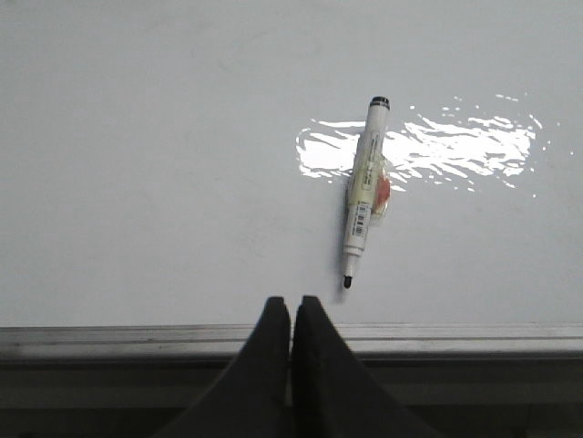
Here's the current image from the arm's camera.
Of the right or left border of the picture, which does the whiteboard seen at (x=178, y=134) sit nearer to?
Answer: left
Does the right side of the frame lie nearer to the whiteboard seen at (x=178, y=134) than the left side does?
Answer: no
